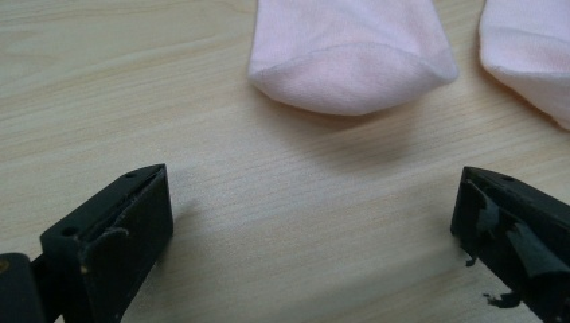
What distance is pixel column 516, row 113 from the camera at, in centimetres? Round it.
About 12 centimetres.
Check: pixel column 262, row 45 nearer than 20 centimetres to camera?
Yep.
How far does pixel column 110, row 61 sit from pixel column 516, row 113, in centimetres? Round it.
Around 17 centimetres.
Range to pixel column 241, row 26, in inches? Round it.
Roughly 6 inches.
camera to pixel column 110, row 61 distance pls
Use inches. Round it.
Close to 5 inches.
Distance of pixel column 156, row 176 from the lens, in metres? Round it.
It's about 0.08 metres away.
